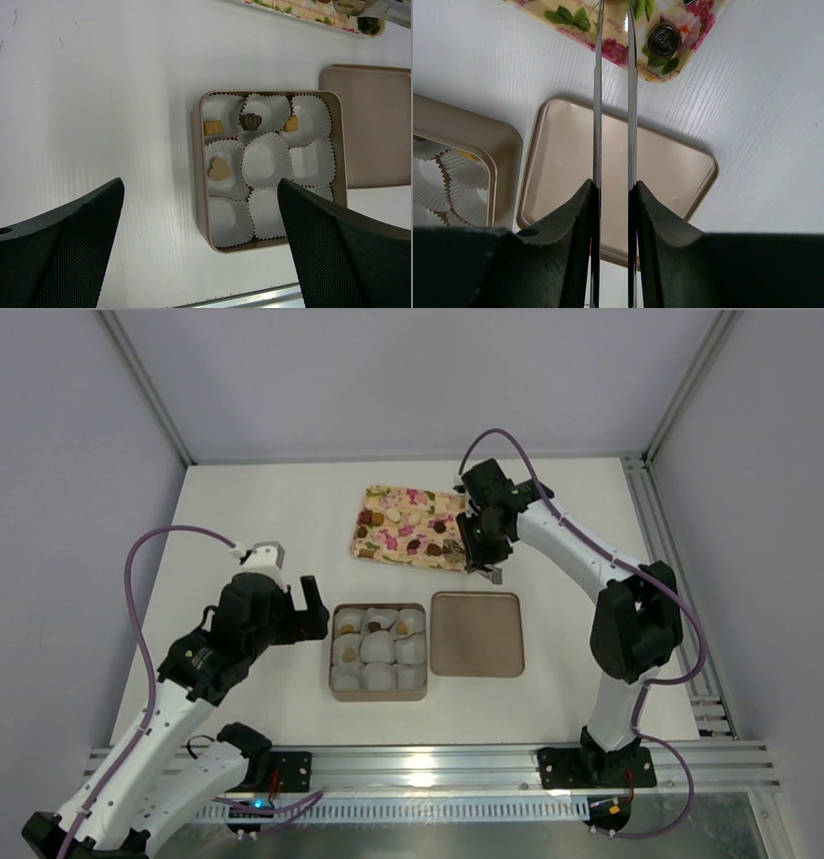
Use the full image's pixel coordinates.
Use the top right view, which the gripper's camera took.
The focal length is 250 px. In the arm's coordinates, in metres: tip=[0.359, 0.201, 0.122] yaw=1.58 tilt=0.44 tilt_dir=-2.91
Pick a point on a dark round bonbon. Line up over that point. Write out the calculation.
Dark round bonbon: at (663, 40)
Where the gripper would land: (627, 126)
Gap right in the picture: about 0.027 m
Gap up in the picture: about 0.077 m
Picture right, in the arm's axes = (cos(yaw), sin(yaw)) = (cos(1.58), sin(1.58)) = (-0.009, 1.000)
Picture up, in the arm's axes = (-sin(yaw), cos(yaw)) = (-1.000, -0.009)
Move = gap right * picture right + gap up * picture up = 0.027 * (-0.009, 1.000) + 0.077 * (-1.000, -0.009) = (-0.077, 0.026) m
Target = tip + move = (0.359, 0.201) + (-0.077, 0.026) = (0.282, 0.227) m
Distance to move = sqrt((-0.077)^2 + 0.026^2) = 0.081 m
Lined up already (within 0.02 m)? 0.081 >= 0.02, so no
